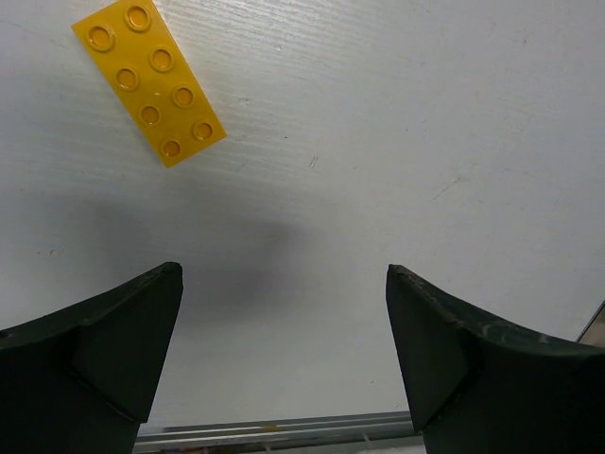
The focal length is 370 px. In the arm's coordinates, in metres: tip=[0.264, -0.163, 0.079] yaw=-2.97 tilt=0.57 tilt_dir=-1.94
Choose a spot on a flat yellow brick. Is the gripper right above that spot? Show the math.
Flat yellow brick: pixel (149, 80)
Spot straight below the gripper: (249, 215)
Offset right in the picture ≈ -0.041 m
Offset up in the picture ≈ 0.071 m
Picture right, in the arm's axes = (cos(yaw), sin(yaw)) = (cos(-2.97), sin(-2.97)) = (-0.985, -0.171)
Picture up, in the arm's axes = (-sin(yaw), cos(yaw)) = (0.171, -0.985)
Move = offset right × picture right + offset up × picture up = -0.041 × (-0.985, -0.171) + 0.071 × (0.171, -0.985) = (0.053, -0.063) m
Target = tip + move = (0.264, -0.163) + (0.053, -0.063) = (0.317, -0.226) m
Distance to move = √(0.053² + (-0.063)²) = 0.082 m
Lined up (within 0.02 m)? 0.082 ≥ 0.02, so no
